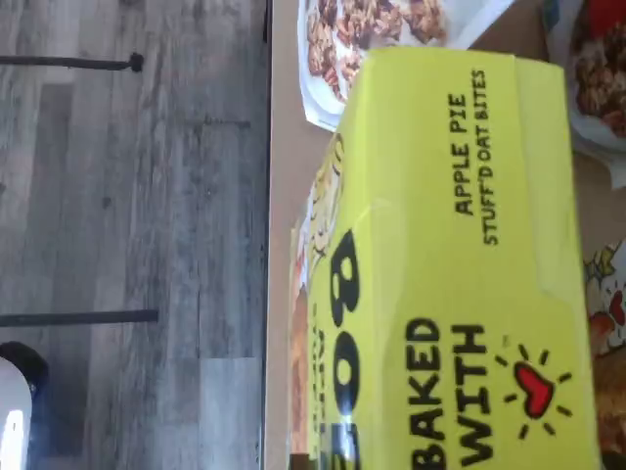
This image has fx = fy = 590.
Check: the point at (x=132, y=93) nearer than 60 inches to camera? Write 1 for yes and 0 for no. 1
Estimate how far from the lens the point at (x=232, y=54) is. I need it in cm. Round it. Maybe 113 centimetres.
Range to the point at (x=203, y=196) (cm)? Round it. That's 104 centimetres.
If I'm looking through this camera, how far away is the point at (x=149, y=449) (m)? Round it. Estimated at 0.92 metres.
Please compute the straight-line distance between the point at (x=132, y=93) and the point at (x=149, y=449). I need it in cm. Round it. About 62 centimetres, straight-line.
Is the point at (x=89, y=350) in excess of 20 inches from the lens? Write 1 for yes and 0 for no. 1
